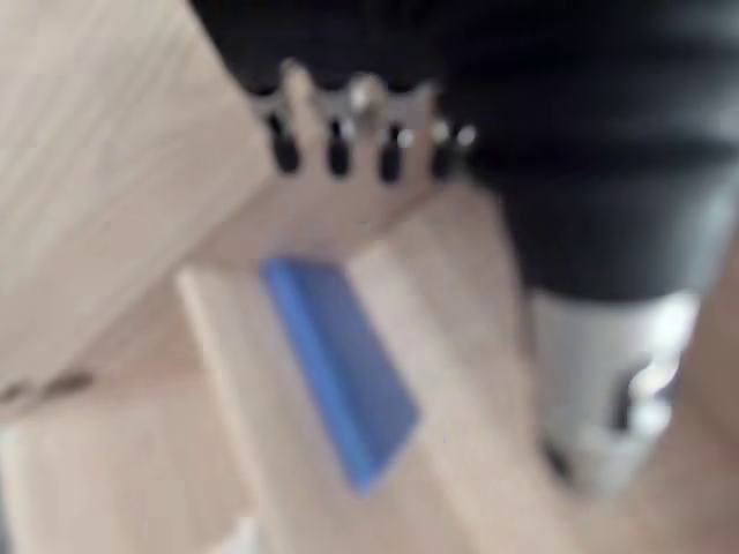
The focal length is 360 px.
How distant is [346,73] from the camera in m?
0.08

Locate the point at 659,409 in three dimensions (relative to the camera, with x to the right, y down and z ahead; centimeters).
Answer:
(6.6, 2.6, 8.5)

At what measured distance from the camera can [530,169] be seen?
2.29 inches

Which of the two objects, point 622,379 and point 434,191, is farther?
point 434,191

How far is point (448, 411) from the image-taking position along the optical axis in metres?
0.43

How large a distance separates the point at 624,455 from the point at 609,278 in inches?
2.38

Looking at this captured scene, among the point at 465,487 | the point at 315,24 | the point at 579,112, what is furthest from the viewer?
the point at 465,487

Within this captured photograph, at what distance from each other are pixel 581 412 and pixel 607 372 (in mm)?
16

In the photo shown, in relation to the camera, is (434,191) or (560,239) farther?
(434,191)

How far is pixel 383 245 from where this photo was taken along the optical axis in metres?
0.48

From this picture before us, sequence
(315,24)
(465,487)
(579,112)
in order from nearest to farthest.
(579,112), (315,24), (465,487)

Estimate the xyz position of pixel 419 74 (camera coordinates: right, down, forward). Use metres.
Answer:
(0.008, -0.042, 0.067)

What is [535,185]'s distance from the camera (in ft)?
0.19

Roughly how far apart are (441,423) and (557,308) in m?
0.39

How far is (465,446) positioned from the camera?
1.377 feet

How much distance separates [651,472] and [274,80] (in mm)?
463

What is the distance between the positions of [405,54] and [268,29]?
1.39 inches

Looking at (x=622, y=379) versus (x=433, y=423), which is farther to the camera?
(x=433, y=423)

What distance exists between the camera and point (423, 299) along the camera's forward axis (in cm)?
46.0

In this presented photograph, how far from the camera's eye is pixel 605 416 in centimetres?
8.6

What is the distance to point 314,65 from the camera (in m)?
0.08

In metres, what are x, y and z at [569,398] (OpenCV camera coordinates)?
(0.046, 0.024, 0.087)
